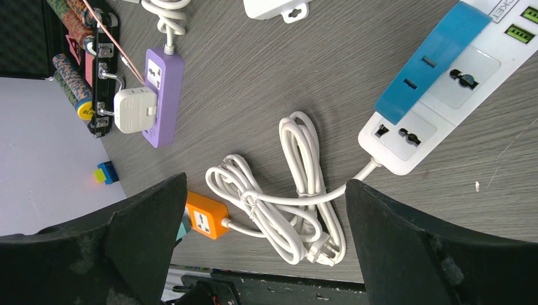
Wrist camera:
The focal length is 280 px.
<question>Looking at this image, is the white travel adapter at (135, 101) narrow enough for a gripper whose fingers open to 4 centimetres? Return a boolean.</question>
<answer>False</answer>
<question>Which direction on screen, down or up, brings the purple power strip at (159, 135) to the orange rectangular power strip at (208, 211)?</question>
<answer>Down.</answer>
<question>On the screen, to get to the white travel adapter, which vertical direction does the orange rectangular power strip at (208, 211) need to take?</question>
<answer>Up.</answer>
